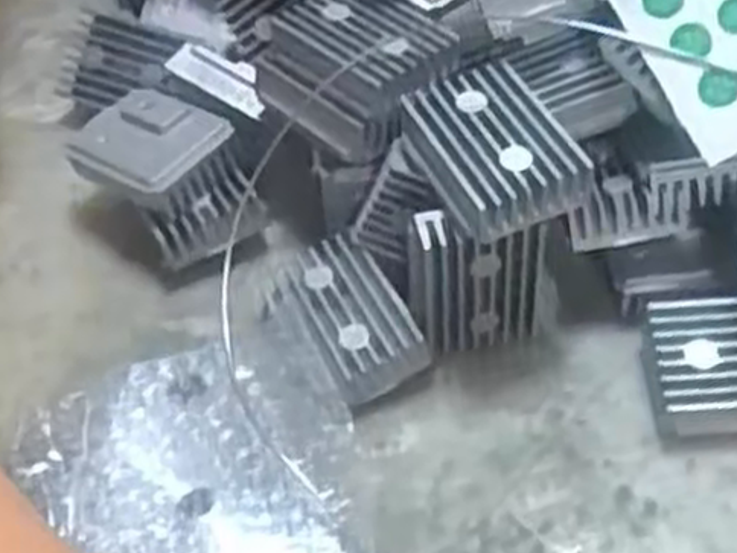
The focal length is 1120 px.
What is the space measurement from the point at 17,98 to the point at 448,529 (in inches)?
8.62

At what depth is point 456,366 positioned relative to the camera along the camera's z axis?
0.983 ft

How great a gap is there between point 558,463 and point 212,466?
83 millimetres

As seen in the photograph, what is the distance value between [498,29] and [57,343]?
0.482ft

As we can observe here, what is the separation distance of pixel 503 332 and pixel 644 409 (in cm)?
4.2

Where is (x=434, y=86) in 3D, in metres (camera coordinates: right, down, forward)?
(0.017, -0.048, 0.283)

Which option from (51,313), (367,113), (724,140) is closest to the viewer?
(724,140)

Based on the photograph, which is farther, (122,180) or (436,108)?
(122,180)

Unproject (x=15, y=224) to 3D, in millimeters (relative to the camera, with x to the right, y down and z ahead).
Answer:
(-106, -16, 344)

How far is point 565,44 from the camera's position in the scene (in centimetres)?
28.4

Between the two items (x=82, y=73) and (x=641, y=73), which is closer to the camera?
(x=641, y=73)

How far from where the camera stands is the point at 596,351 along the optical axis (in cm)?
29.8

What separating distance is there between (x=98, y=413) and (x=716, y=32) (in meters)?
0.176

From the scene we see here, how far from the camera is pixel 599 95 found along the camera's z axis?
0.290m

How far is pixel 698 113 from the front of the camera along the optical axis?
10.47 inches

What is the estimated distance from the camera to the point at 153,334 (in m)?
0.311

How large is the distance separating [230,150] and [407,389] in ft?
0.289

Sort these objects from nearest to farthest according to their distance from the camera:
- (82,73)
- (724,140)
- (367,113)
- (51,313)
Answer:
(724,140) < (367,113) < (51,313) < (82,73)

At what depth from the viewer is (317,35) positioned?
0.302 metres

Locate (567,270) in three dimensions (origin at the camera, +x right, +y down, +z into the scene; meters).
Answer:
(0.057, -0.002, 0.319)

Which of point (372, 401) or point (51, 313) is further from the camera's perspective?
point (51, 313)

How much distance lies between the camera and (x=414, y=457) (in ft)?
0.922

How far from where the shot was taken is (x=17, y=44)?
0.410m
